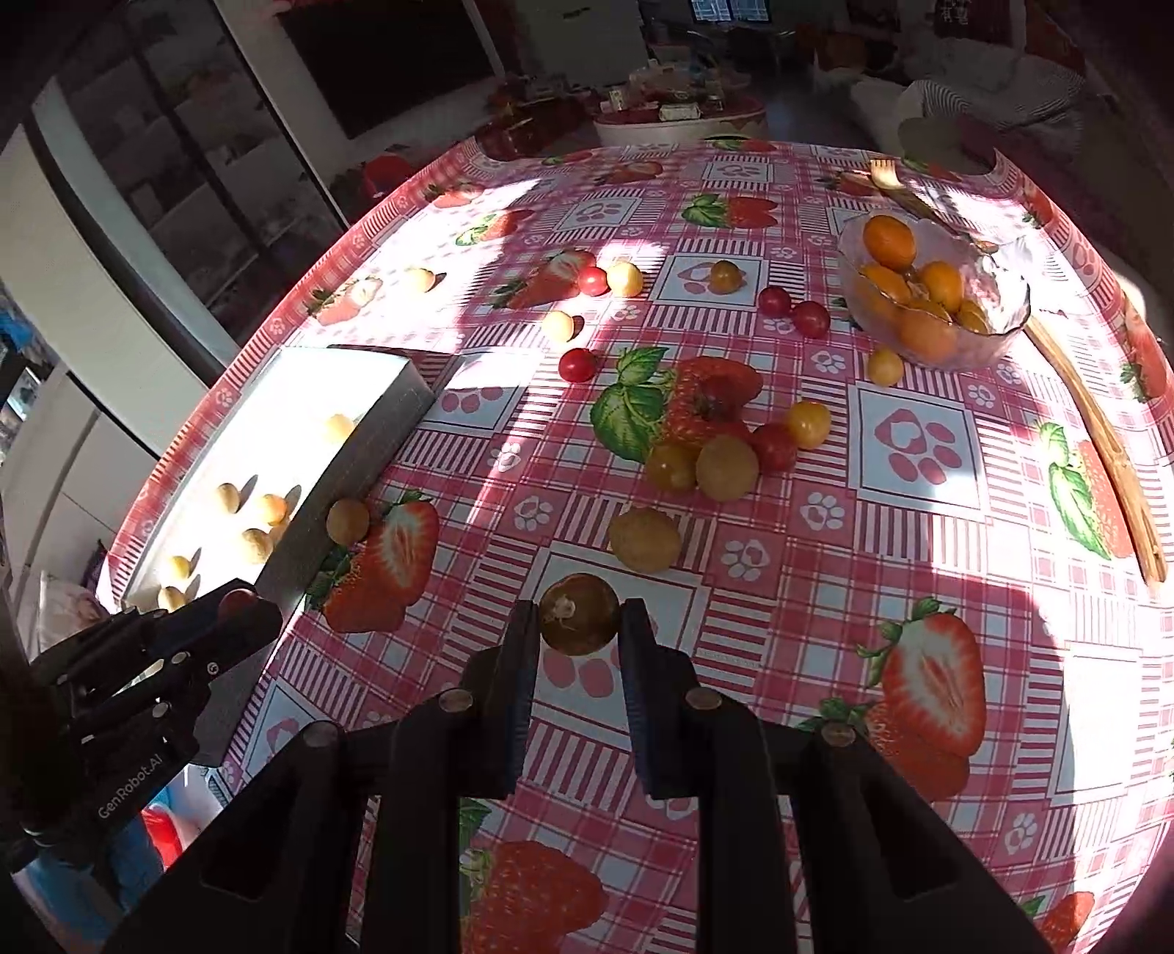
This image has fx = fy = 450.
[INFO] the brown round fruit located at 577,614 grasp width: 2.1 cm.
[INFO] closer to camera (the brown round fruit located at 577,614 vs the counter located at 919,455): The brown round fruit.
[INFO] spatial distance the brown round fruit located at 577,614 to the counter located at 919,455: 17.5 cm.
